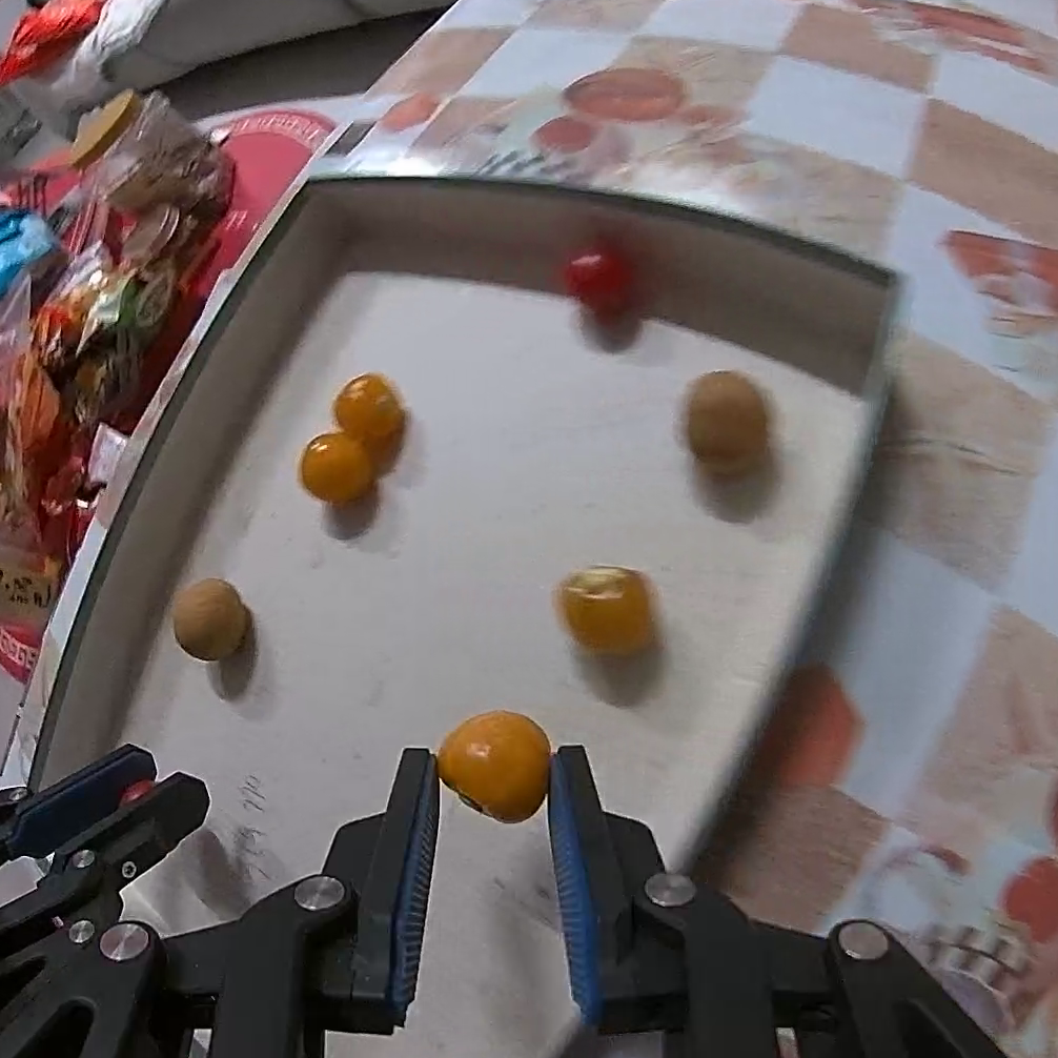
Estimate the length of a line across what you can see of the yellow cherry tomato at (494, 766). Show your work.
Physical size ≈ 1.9 cm
Edge pixels: (473, 806), (523, 716)
Size in pixels = sqrt((523 - 473)^2 + (806 - 716)^2) = 103 px
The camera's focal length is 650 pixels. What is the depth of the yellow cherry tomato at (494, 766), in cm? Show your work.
Depth = focal length * physical size / size in pixels = 650 * 1.9 / 103 = 12.0 cm
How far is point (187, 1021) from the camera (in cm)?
6.4
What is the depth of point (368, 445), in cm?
20.3
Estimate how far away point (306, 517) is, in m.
0.208
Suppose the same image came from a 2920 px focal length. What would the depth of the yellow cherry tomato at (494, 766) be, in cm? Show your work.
Depth = focal length * physical size / size in pixels = 2920 * 1.9 / 103 = 53.9 cm
